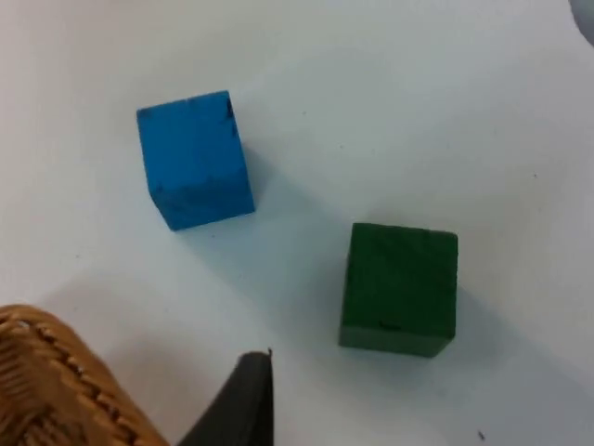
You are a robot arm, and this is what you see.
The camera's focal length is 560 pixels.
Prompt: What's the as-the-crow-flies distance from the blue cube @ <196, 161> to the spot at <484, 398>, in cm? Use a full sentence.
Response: The 3D distance between the blue cube @ <196, 161> and the spot at <484, 398> comes to 17.9cm.

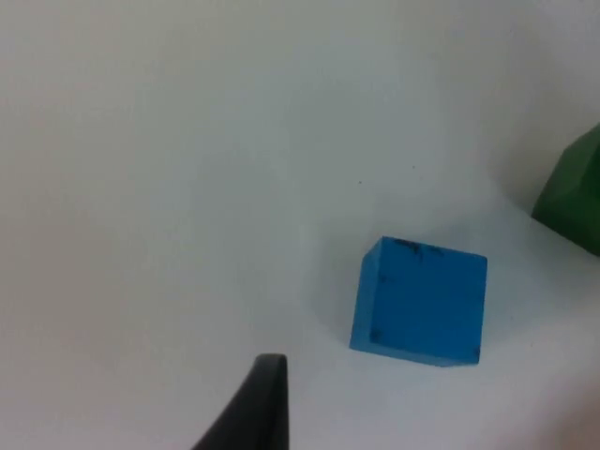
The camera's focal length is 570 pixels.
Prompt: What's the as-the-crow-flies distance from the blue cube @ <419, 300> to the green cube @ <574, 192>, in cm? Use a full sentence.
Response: The 3D distance between the blue cube @ <419, 300> and the green cube @ <574, 192> comes to 9.7cm.

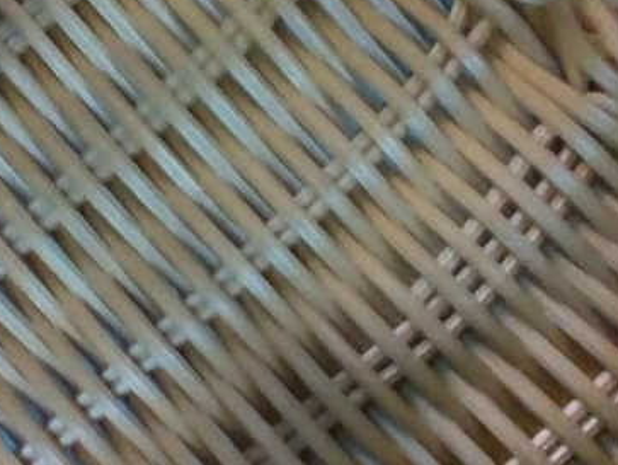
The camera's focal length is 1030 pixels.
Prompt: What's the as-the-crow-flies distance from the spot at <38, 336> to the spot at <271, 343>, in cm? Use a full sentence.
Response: The 3D distance between the spot at <38, 336> and the spot at <271, 343> comes to 3.4cm.

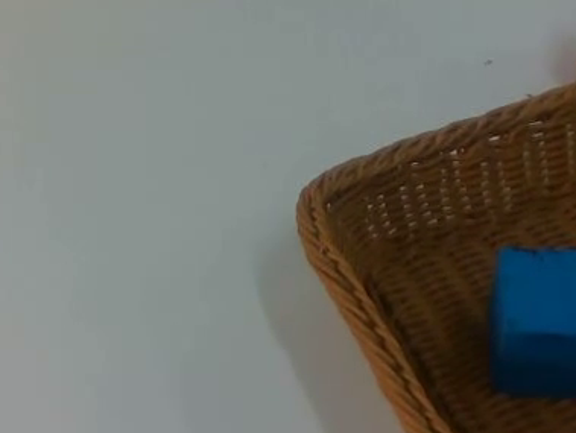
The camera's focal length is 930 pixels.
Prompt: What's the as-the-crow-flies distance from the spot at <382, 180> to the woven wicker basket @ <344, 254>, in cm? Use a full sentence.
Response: The 3D distance between the spot at <382, 180> and the woven wicker basket @ <344, 254> comes to 5.1cm.

